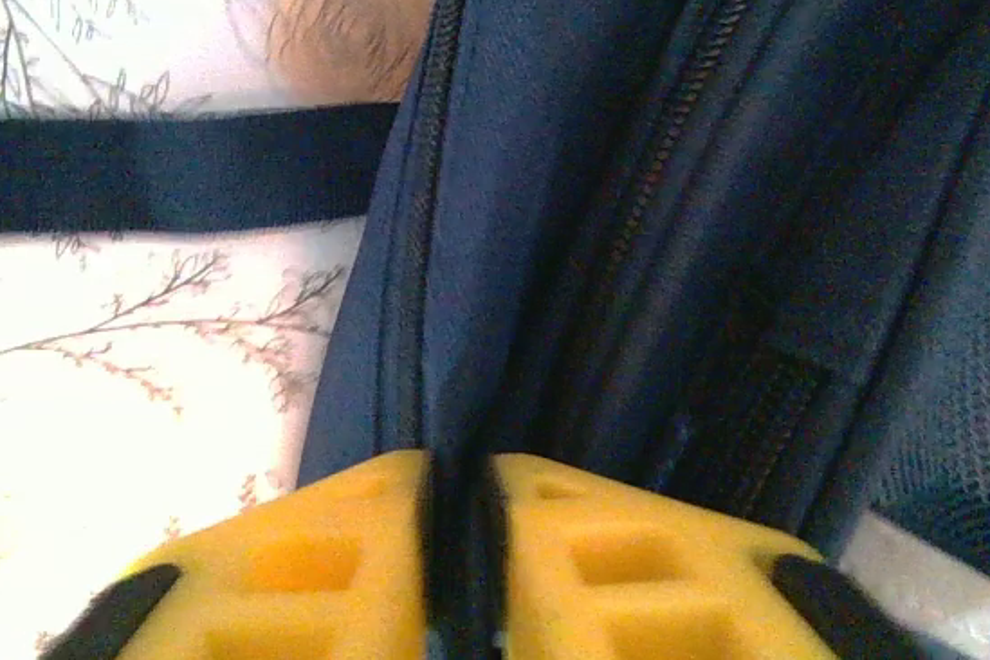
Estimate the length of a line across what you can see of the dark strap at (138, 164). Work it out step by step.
Actual span ≈ 2.3 cm
Opposite edges: (138, 117), (139, 231)
Apparent span = √((139 - 138)² + (231 - 117)²) = 114 px
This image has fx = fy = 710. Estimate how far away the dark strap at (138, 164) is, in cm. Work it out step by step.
Depth = focal length · actual span / apparent span = 710 · 2.3 / 114 = 14.3 cm
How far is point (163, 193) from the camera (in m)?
0.143
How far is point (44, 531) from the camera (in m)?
0.143
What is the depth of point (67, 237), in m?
0.138
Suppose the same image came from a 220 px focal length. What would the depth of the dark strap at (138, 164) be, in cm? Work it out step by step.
Depth = focal length · actual span / apparent span = 220 · 2.3 / 114 = 4.4 cm
